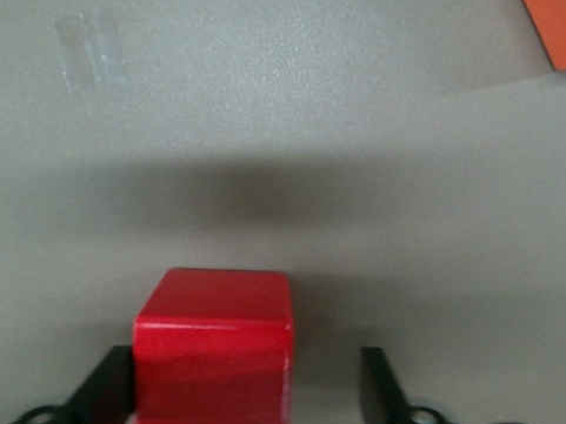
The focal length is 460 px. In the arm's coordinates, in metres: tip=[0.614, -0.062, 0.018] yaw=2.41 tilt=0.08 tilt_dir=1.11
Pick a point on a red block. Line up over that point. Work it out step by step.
Red block: at (212, 382)
Spot straight below the gripper: (248, 363)
Offset right in the image: about -0.010 m
Offset up in the image: about 0.006 m (measured parallel to the ground, though from here the point appears below the landing spot)
Image right, in the arm's axes = (cos(yaw), sin(yaw)) = (cos(2.41), sin(2.41)) = (-0.744, 0.668)
Image up, in the arm's axes = (-sin(yaw), cos(yaw)) = (-0.668, -0.744)
Move = offset right * image right + offset up * image up = -0.010 * (-0.744, 0.668) + 0.006 * (-0.668, -0.744) = (0.003, -0.011) m
Target = tip + move = (0.614, -0.062) + (0.003, -0.011) = (0.617, -0.073) m
Length of the move = sqrt(0.003^2 + (-0.011)^2) = 0.011 m
Lined up before the move (within 0.02 m)? 0.011 < 0.02, so yes
